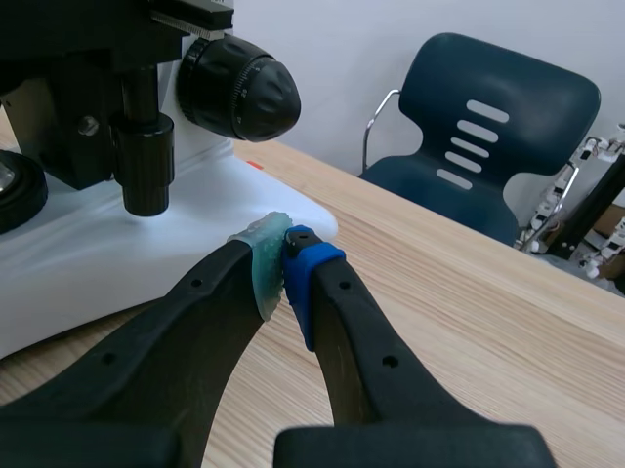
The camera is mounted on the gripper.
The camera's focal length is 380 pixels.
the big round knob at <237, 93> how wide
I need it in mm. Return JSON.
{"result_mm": 67}
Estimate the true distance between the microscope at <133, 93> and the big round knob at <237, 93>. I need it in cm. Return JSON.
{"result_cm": 5.7}
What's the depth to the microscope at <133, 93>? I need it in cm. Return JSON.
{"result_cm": 15.2}
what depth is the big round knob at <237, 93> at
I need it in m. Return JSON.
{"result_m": 0.195}
